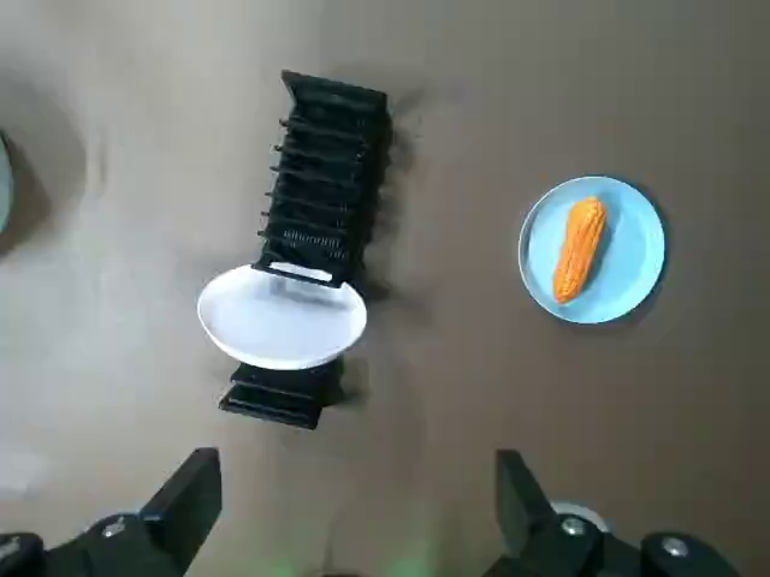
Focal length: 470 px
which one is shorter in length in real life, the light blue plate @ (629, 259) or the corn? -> the corn
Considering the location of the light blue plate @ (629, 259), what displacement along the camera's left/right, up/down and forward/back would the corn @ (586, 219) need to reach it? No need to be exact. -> right by 3 inches / down by 2 inches / forward by 2 inches
